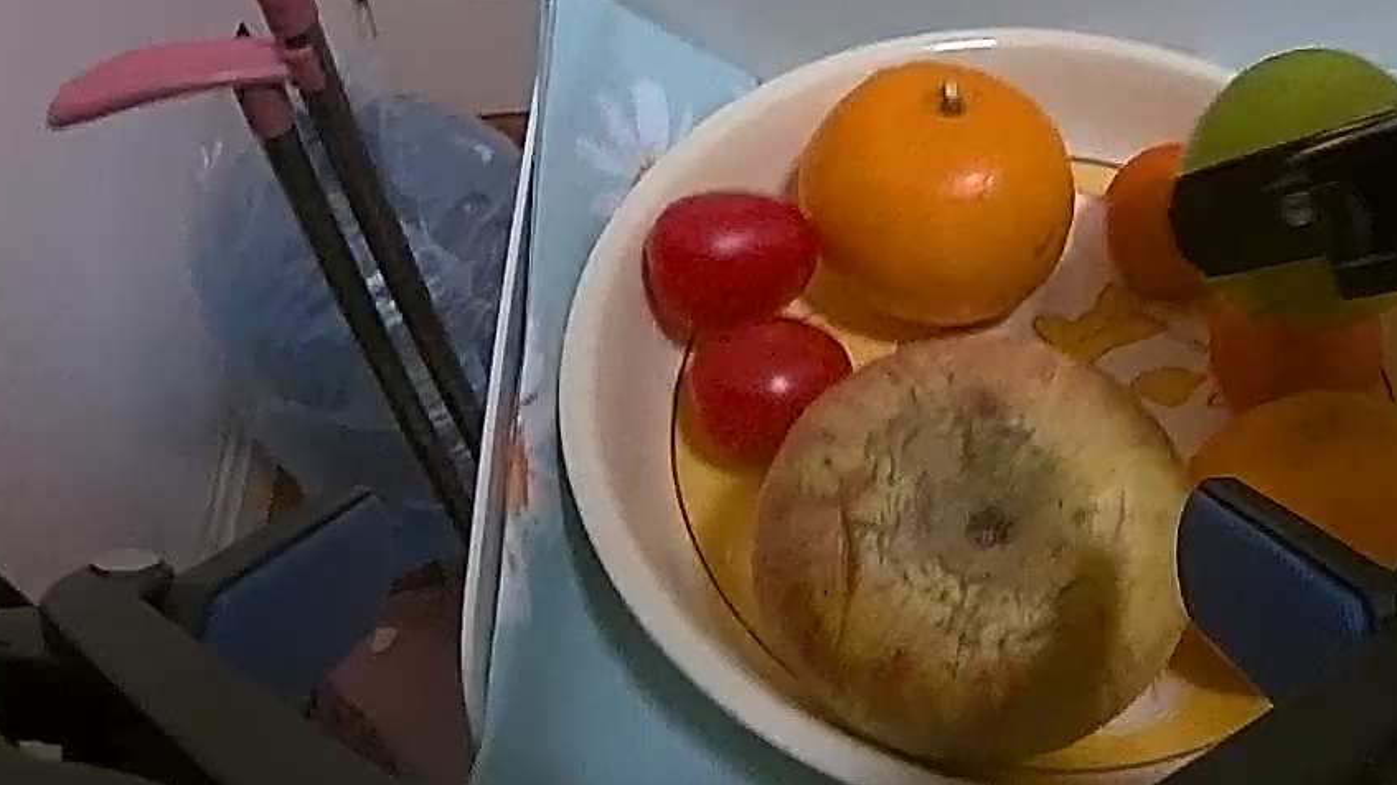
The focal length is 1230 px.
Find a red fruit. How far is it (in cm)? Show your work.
Position in the image: (719, 253)
Edges: (645, 279), (812, 232)
Apparent span = sqrt((812 - 645)^2 + (279 - 232)^2) = 173 px
Real span: about 3.6 cm
Depth = focal length * real span / apparent span = 1230 * 3.6 / 173 = 25.6 cm
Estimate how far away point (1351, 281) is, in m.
0.141
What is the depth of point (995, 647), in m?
0.171
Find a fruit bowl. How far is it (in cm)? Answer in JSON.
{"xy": [619, 469], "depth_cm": 22.8}
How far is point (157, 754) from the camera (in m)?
0.071
